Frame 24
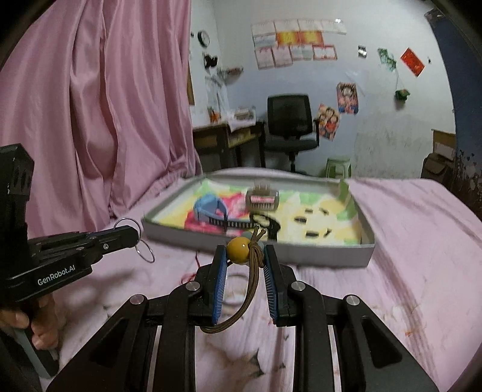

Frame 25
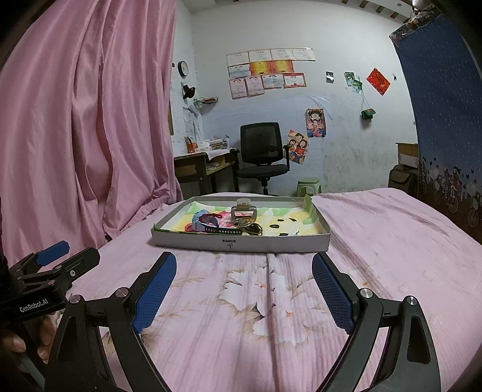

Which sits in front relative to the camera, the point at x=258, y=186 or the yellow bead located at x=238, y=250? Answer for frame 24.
That's the yellow bead located at x=238, y=250.
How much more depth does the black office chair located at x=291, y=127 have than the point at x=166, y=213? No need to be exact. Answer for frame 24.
The black office chair located at x=291, y=127 sits 139 cm further back.
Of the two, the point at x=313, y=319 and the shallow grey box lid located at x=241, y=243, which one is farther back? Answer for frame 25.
The more distant is the shallow grey box lid located at x=241, y=243.
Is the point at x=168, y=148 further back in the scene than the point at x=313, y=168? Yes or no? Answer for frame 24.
No.
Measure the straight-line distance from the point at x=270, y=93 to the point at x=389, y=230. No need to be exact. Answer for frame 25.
Looks like 216 cm.
